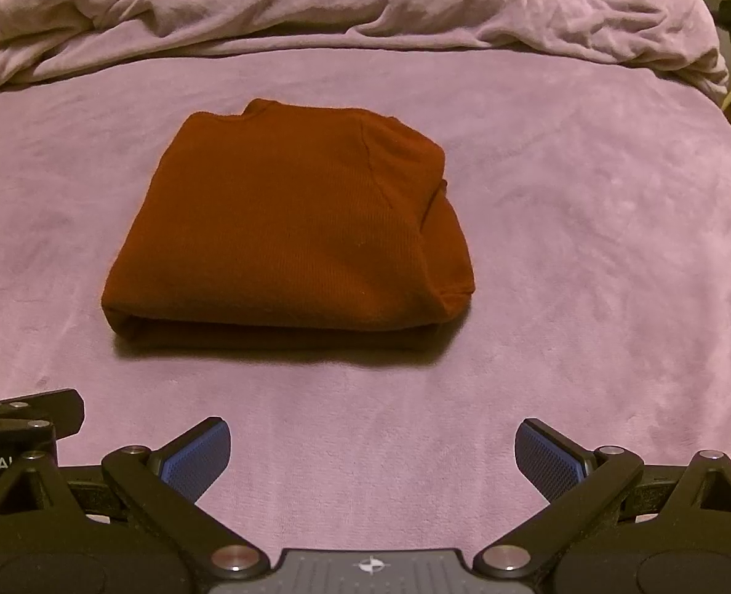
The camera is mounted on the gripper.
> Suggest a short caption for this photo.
Folded rust-orange garment before a gripper
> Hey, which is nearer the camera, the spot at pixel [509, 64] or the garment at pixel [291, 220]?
the garment at pixel [291, 220]
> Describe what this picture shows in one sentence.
A folded rust-orange knit garment lies on a fuzzy pink blanket, with the open black jaws of a gripper with blue pads in the foreground.
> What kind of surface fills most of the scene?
It is a soft, plush pink blanket or cover, bunched up along the far side.
